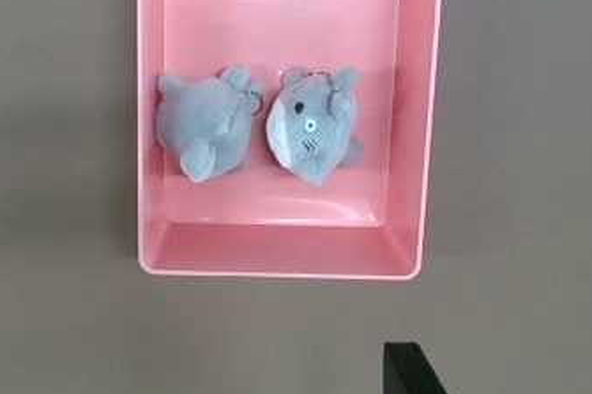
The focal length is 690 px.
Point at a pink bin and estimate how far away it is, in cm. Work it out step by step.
Position in the image: (416, 87)
Edges: (139, 81), (434, 86)
Apparent size = sqrt((434 - 139)^2 + (86 - 81)^2) = 295 px
Actual size: about 24.8 cm
Distance from the camera = focal length * actual size / apparent size = 690 * 24.8 / 295 = 58.0 cm
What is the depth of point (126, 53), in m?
0.650
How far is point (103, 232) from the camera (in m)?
0.685
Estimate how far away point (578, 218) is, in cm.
66.9
